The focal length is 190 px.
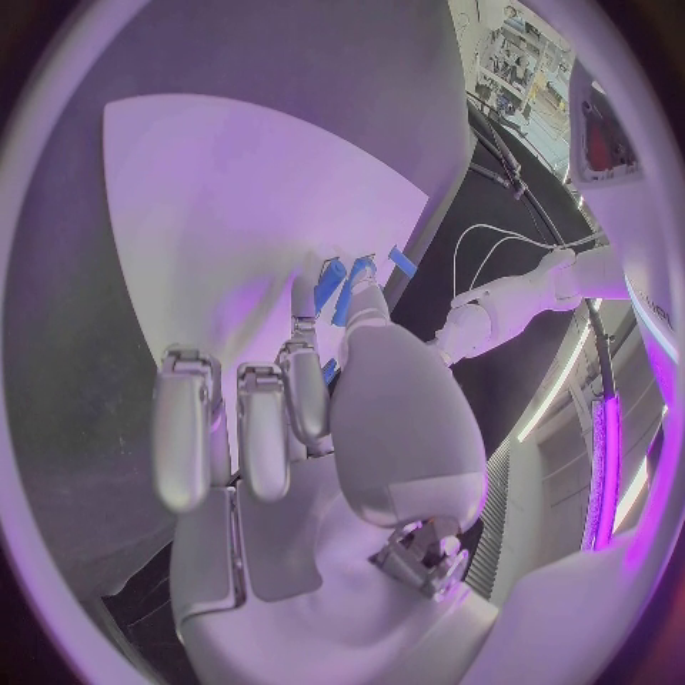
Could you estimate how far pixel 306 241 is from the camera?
124 mm

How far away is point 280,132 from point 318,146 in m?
0.03

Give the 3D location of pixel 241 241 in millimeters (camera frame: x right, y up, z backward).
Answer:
(-47, 40, -86)

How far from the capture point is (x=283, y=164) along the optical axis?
0.08m

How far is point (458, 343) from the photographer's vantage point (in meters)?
0.35

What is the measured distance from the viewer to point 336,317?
19.4 cm

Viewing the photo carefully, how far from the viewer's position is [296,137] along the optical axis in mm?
72

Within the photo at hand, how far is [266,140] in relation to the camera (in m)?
0.06

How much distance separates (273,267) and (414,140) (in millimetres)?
179

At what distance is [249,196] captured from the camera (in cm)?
7.4

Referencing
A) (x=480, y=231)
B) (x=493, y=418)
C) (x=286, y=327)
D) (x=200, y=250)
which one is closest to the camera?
(x=200, y=250)

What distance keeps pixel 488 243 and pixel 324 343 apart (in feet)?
2.31

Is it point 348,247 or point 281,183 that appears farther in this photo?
point 348,247

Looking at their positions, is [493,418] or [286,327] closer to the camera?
[286,327]

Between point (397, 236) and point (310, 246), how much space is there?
7.32 inches

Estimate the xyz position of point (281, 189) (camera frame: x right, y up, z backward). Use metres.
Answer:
(-0.027, 0.063, -0.085)

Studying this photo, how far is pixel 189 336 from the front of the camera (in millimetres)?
89

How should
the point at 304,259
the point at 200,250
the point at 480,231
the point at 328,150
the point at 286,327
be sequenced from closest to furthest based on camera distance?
the point at 200,250 → the point at 328,150 → the point at 304,259 → the point at 286,327 → the point at 480,231

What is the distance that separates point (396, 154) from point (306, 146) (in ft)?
0.36

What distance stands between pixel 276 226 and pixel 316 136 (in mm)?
45

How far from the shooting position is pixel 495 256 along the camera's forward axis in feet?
1.78

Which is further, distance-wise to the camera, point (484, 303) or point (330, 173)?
point (484, 303)

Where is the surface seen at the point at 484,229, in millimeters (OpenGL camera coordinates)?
(551, 336, -540)
